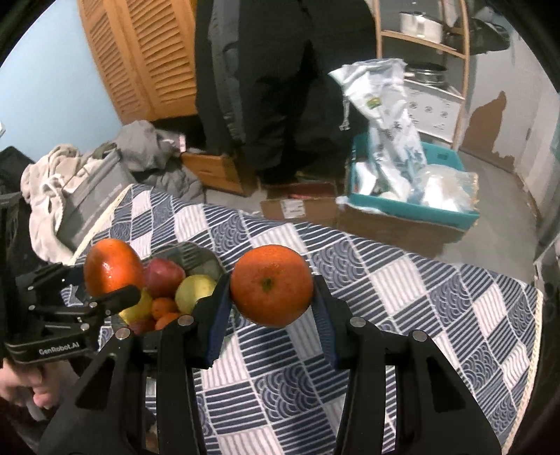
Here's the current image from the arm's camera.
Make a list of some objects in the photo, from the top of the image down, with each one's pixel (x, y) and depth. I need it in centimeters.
1. white plastic bag: [375, 88], 36.1 cm
2. teal plastic bin: [434, 154], 49.5 cm
3. cardboard box: [315, 202], 71.3 cm
4. cardboard box: [425, 239], 45.0 cm
5. dark fruit bowl: [194, 259], 38.7 cm
6. red apple: [162, 277], 30.9 cm
7. yellow-green fruit: [193, 288], 28.4 cm
8. red apple: [140, 327], 25.7 cm

